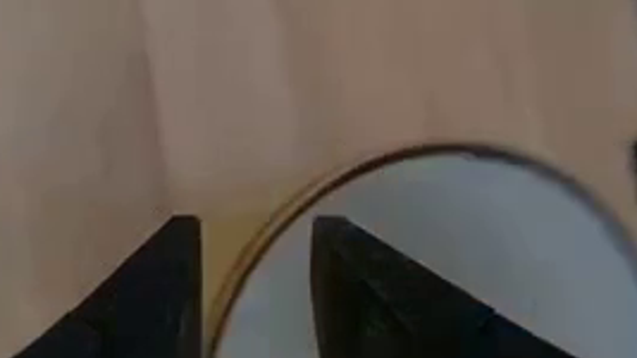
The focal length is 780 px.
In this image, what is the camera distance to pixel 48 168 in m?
0.229

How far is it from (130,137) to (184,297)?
168mm

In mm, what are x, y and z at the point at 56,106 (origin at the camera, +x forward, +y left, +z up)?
(230, 81, 22)

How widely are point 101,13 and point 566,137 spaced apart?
18.0cm

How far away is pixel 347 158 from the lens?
271 millimetres

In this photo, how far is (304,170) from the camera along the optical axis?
0.865 ft

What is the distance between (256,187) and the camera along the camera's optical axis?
0.256 meters

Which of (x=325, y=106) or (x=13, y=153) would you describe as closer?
(x=13, y=153)

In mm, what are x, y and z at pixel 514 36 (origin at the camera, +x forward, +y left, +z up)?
(301, -72, 54)

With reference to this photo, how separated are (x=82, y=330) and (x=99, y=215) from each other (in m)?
0.171

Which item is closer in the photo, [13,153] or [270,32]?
[13,153]

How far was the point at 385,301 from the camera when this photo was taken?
81 millimetres

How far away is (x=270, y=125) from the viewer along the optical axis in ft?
0.850

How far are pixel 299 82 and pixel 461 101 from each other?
6.4 centimetres

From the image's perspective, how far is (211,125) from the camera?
0.822 ft

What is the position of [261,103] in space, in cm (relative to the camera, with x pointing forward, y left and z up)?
(25.8, 2.0, 2.5)

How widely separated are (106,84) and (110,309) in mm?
174

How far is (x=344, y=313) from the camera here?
92 mm

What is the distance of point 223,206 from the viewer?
0.825ft

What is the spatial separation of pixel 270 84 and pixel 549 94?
113 millimetres
